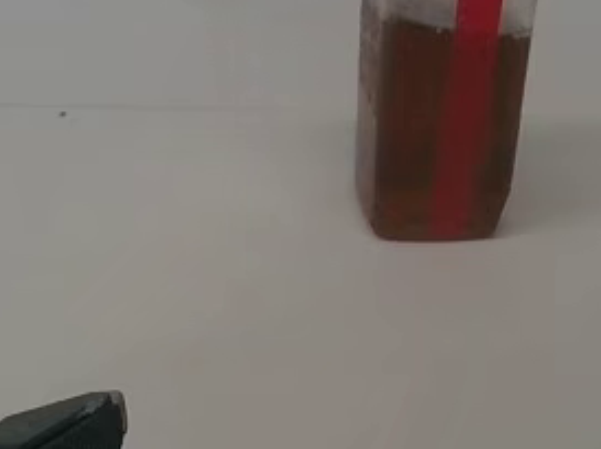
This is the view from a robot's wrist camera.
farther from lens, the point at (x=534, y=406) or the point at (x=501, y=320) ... The point at (x=501, y=320).
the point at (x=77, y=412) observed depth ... 8.9 cm.
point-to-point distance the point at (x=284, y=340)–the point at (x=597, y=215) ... 12.2 cm.
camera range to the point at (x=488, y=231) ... 26.4 cm.
